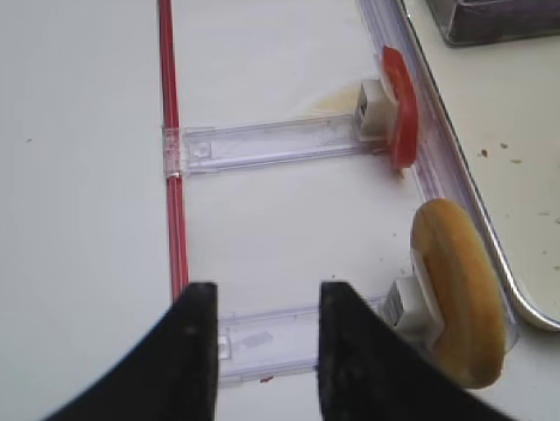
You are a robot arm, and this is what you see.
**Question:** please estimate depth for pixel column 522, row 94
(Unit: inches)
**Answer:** 15.9 in from the camera.

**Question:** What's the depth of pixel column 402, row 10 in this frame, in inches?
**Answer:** About 17.3 in from the camera.

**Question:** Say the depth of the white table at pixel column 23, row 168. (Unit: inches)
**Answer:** Roughly 14.8 in.

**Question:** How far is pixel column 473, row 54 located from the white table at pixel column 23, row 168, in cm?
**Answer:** It comes to 31.8 cm.

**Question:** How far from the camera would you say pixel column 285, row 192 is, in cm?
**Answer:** Close to 36.9 cm.

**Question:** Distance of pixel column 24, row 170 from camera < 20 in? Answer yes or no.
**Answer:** yes

